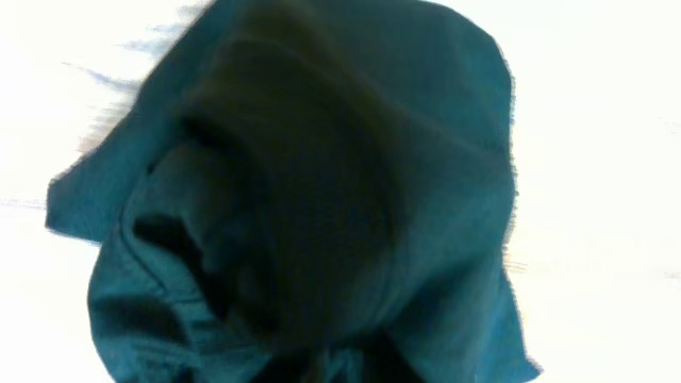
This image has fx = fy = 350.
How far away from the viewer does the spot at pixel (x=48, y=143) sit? Approx. 0.154 metres.
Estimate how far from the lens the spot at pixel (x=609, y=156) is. Approx. 0.185 metres.
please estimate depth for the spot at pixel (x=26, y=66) Approx. 0.142 metres.
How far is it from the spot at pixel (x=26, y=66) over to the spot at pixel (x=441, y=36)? Approx. 0.175 metres.
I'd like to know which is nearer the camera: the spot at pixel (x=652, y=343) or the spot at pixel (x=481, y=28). The spot at pixel (x=481, y=28).
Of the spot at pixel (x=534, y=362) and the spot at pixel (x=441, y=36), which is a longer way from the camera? The spot at pixel (x=534, y=362).
